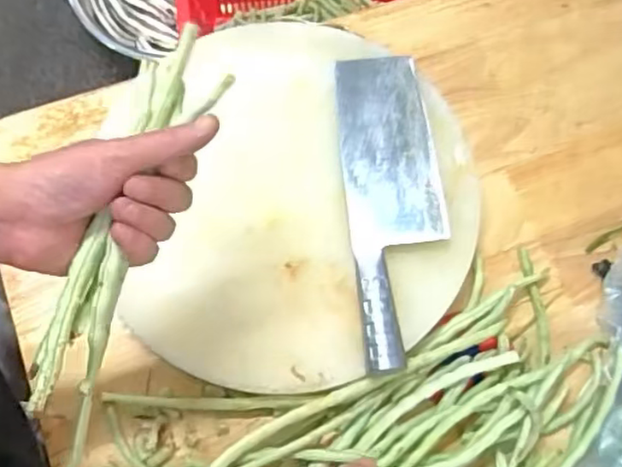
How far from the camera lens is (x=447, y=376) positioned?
56.3 cm

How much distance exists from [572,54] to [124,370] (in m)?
0.57

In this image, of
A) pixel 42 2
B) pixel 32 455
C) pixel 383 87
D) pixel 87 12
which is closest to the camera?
pixel 32 455

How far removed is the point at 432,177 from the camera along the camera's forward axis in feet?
1.96

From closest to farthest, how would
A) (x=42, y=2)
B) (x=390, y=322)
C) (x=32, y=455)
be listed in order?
(x=32, y=455) → (x=390, y=322) → (x=42, y=2)

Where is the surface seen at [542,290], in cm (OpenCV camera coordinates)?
(22.7, 5.6, 60.8)

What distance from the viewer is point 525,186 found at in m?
0.65

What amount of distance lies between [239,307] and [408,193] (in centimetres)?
18.9

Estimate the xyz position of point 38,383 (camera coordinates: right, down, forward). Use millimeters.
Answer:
(-158, 88, 375)

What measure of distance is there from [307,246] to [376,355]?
0.12m

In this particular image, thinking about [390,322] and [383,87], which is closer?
[390,322]

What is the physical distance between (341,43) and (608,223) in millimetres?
332

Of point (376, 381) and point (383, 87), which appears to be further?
point (383, 87)

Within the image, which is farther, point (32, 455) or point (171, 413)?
point (171, 413)

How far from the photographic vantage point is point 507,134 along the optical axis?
0.66 m

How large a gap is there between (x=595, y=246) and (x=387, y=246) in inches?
8.86

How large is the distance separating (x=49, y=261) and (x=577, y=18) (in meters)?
0.62

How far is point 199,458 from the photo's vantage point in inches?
21.89

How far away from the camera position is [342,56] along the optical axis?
64.3 cm

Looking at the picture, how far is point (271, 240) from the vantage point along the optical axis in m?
0.58

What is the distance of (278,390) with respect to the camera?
1.794 feet

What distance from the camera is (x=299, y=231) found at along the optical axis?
0.58 m

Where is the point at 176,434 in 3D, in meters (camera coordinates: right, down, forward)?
(-0.118, 0.178, 0.561)
